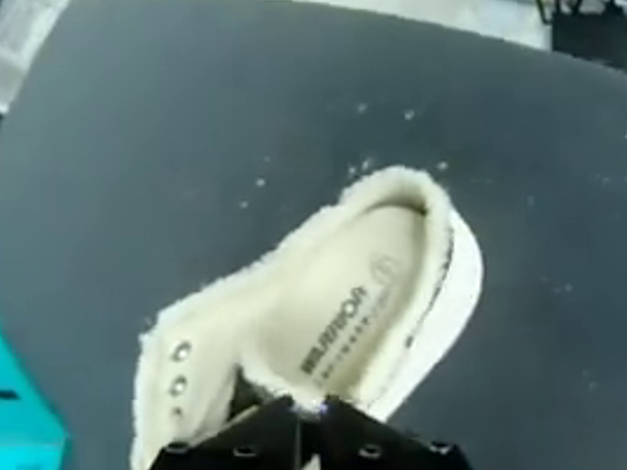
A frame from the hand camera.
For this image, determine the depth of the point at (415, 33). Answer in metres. ~0.288 m.
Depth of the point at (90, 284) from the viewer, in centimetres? ~37.4 cm.
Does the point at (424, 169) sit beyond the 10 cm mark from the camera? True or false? True.
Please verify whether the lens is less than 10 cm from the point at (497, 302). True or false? False.
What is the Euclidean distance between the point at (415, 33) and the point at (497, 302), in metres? ~0.172 m.
